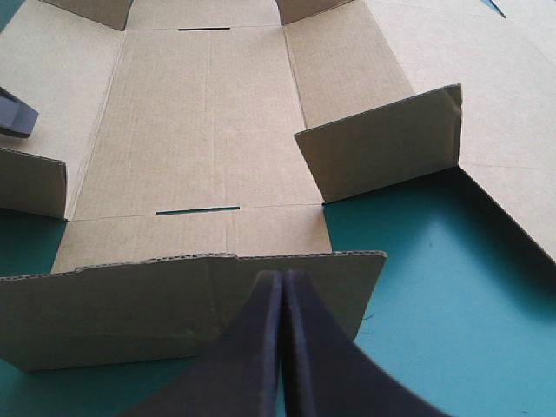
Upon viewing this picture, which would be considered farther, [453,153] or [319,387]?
[453,153]

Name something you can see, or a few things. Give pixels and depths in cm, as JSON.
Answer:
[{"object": "box floor", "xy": [199, 129], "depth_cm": 36.7}]

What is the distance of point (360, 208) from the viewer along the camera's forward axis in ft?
1.014

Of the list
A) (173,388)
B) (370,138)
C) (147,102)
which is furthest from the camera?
(147,102)

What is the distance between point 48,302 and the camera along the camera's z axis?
0.600 feet

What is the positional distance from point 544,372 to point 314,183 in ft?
0.590

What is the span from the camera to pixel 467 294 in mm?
262

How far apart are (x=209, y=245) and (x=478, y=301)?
170mm

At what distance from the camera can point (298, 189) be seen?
320mm

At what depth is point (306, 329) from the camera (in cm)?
8.7

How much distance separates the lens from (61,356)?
0.218 m

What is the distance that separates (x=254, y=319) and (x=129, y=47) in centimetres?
43.3

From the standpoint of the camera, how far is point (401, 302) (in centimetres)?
25.9

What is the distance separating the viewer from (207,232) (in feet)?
0.960

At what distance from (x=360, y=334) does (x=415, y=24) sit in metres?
0.381

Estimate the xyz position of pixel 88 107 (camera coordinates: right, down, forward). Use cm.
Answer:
(-16.6, -7.1, 38.0)

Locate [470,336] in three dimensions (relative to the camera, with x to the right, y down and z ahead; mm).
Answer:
(109, 84, 244)

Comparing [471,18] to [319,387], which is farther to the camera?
[471,18]
